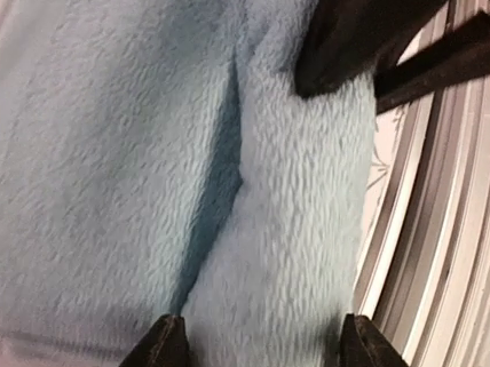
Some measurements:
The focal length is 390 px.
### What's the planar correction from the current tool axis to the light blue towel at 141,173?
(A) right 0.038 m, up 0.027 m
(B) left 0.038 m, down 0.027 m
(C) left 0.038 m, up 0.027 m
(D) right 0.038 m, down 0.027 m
(C)

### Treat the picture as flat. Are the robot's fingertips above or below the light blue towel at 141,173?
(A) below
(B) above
(A)

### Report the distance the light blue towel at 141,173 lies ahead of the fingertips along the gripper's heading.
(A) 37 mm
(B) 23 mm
(A)

